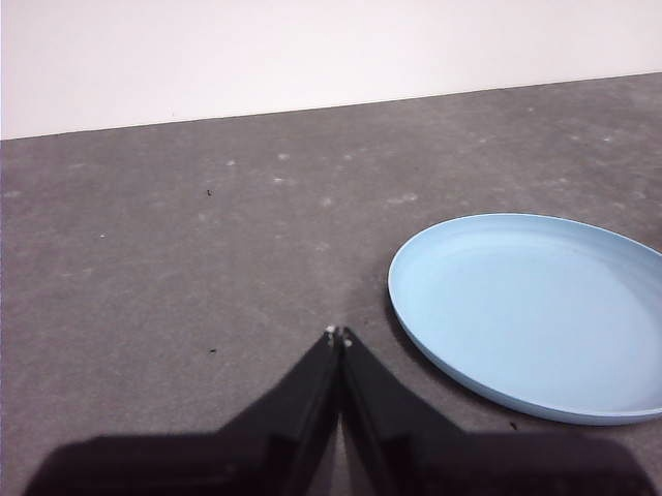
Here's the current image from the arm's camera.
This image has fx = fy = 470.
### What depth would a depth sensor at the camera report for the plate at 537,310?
About 32.5 cm.

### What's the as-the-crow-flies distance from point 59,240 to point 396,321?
About 32.0 cm.

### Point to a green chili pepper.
I can't answer that: there isn't a green chili pepper in the photo.

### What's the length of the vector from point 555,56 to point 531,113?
About 20.8 cm.

